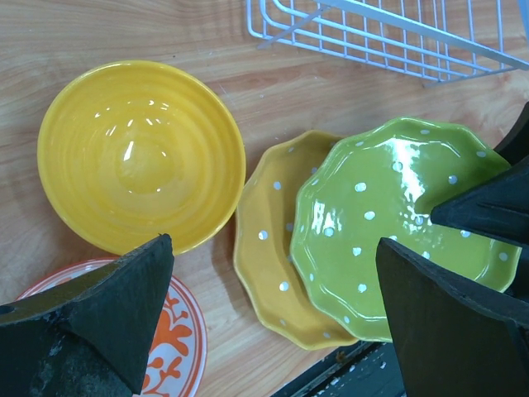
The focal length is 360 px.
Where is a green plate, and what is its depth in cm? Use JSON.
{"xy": [393, 169], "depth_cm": 29.3}
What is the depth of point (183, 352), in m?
0.231
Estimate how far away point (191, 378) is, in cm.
22.1
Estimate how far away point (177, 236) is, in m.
0.235
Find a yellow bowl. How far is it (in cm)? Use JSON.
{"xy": [140, 148], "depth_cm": 24.9}
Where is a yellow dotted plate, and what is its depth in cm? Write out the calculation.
Position in the image: (292, 160)
Edges: (281, 144), (298, 345)
Size in the image = √((298 − 281)² + (345 − 144)²) = 202 px
Real size ≈ 17.0 cm
Depth = focal length × real size ÷ size in the image = 360 × 17.0 ÷ 202 = 30.3 cm
